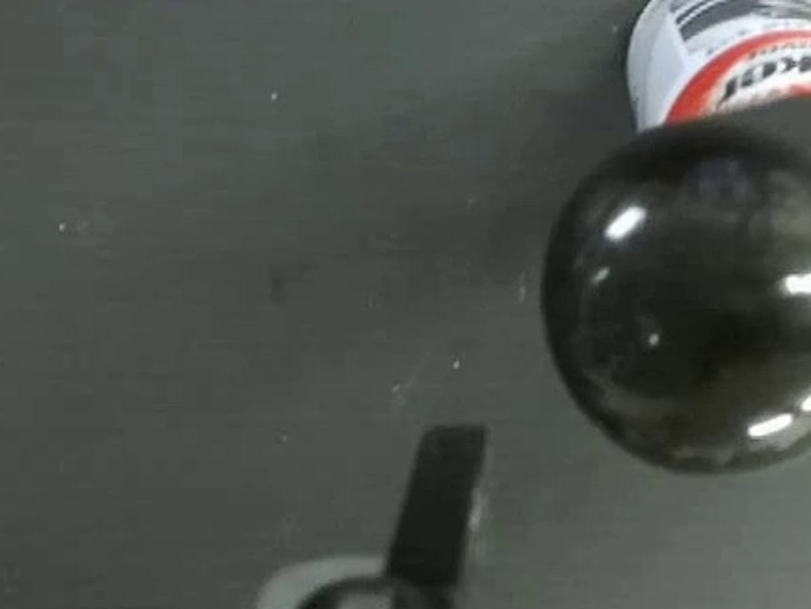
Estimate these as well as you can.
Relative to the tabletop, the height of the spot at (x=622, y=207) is 17.0 cm.
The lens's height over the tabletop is 34.8 cm.
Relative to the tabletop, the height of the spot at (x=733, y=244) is 17.7 cm.
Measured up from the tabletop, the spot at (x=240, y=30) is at 0.0 cm.
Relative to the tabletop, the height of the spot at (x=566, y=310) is 17.1 cm.
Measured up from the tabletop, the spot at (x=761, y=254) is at 17.8 cm.
